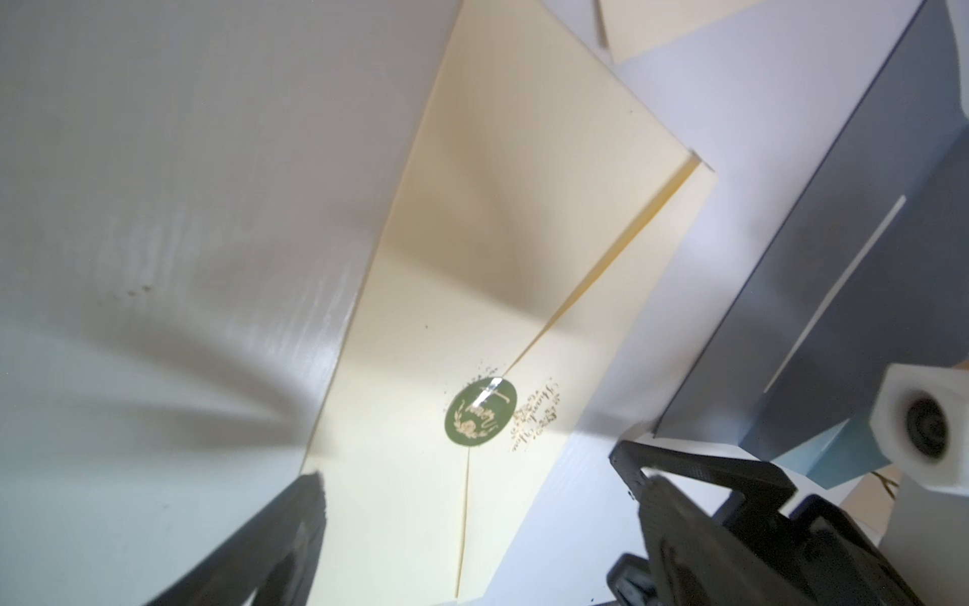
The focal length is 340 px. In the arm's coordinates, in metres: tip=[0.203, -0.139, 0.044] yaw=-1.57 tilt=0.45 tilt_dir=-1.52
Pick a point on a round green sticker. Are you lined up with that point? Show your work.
Round green sticker: pixel (482, 407)
Where the gripper would land: (443, 412)
Error right in the image ≈ 0.015 m
Error up in the image ≈ -0.003 m
Image right, in the arm's axes = (cos(yaw), sin(yaw)) = (cos(-1.57), sin(-1.57)) = (0.001, -1.000)
Image up, in the arm's axes = (-sin(yaw), cos(yaw)) = (1.000, 0.001)
Move = error right × image right + error up × image up = 0.015 × (0.001, -1.000) + (-0.003) × (1.000, 0.001) = (-0.003, -0.015) m
Target = tip + move = (0.203, -0.139) + (-0.003, -0.015) = (0.200, -0.154) m
Distance to move = √((-0.003)² + (-0.015)²) = 0.015 m
Lined up (within 0.02 m)? 0.015 < 0.02, so yes
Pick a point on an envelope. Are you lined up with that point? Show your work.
Envelope: pixel (553, 192)
Where the gripper would land: (443, 412)
Error right in the image ≈ 0.038 m
Error up in the image ≈ 0.070 m
Image right, in the arm's axes = (cos(yaw), sin(yaw)) = (cos(-1.57), sin(-1.57)) = (0.001, -1.000)
Image up, in the arm's axes = (-sin(yaw), cos(yaw)) = (1.000, 0.001)
Move = error right × image right + error up × image up = 0.038 × (0.001, -1.000) + 0.070 × (1.000, 0.001) = (0.070, -0.038) m
Target = tip + move = (0.203, -0.139) + (0.070, -0.038) = (0.273, -0.177) m
Distance to move = √(0.070² + (-0.038)²) = 0.080 m
Lined up (within 0.02 m)? 0.080 ≥ 0.02, so no
